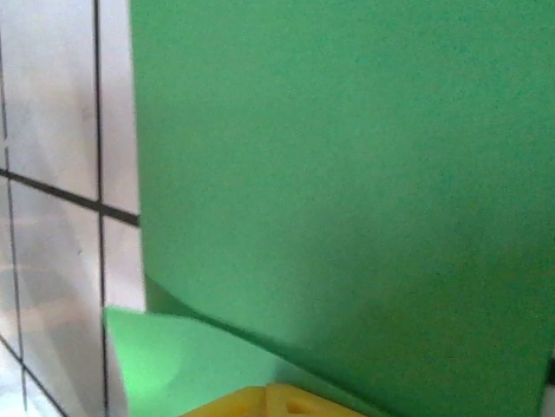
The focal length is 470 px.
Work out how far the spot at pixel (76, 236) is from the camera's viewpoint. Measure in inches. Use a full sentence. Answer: Looking through the camera, the spot at pixel (76, 236) is about 6.6 inches away.
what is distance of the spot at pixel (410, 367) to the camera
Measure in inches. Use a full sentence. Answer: The depth of the spot at pixel (410, 367) is 3.0 inches.
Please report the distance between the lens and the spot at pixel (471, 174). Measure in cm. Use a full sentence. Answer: Seen from the camera, the spot at pixel (471, 174) lies at a depth of 6.6 centimetres.
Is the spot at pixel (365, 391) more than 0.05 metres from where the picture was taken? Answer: yes
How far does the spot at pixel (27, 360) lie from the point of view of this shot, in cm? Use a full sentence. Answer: The range from the camera to the spot at pixel (27, 360) is 22.8 centimetres.
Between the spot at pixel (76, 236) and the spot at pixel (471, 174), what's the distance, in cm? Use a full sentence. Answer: The straight-line distance between the spot at pixel (76, 236) and the spot at pixel (471, 174) is 14.3 centimetres.
